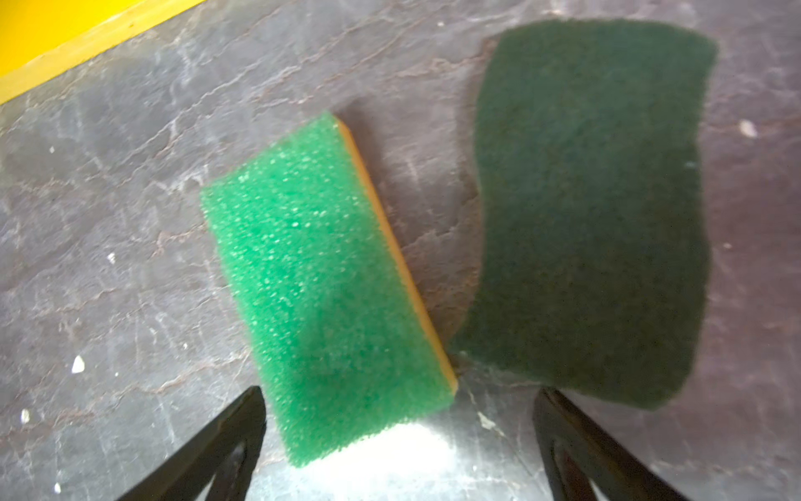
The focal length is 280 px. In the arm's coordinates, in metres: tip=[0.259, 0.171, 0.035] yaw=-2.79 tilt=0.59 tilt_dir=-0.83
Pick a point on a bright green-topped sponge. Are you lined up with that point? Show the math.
Bright green-topped sponge: pixel (324, 286)
Going straight down, the gripper lands at: (396, 395)
Offset right in the picture ~ -0.027 m
Offset up in the picture ~ 0.037 m
Picture right, in the arm's axes = (cos(yaw), sin(yaw)) = (cos(-2.79), sin(-2.79)) = (-0.939, -0.344)
Picture up, in the arm's axes = (-sin(yaw), cos(yaw)) = (0.344, -0.939)
Move = offset right * picture right + offset up * picture up = -0.027 * (-0.939, -0.344) + 0.037 * (0.344, -0.939) = (0.038, -0.025) m
Target = tip + move = (0.259, 0.171) + (0.038, -0.025) = (0.297, 0.146) m
Length of the move = sqrt(0.038**2 + (-0.025)**2) = 0.045 m
Lined up (within 0.02 m)? 0.045 >= 0.02, so no
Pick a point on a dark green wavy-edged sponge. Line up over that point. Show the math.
Dark green wavy-edged sponge: pixel (593, 208)
Going straight down, the gripper lands at: (396, 395)
Offset right in the picture ~ 0.073 m
Offset up in the picture ~ 0.064 m
Picture right, in the arm's axes = (cos(yaw), sin(yaw)) = (cos(-2.79), sin(-2.79)) = (-0.939, -0.344)
Picture up, in the arm's axes = (-sin(yaw), cos(yaw)) = (0.344, -0.939)
Move = offset right * picture right + offset up * picture up = 0.073 * (-0.939, -0.344) + 0.064 * (0.344, -0.939) = (-0.047, -0.085) m
Target = tip + move = (0.259, 0.171) + (-0.047, -0.085) = (0.212, 0.086) m
Length of the move = sqrt((-0.047)**2 + (-0.085)**2) = 0.097 m
Lined up to begin with (within 0.02 m)? 0.097 >= 0.02, so no
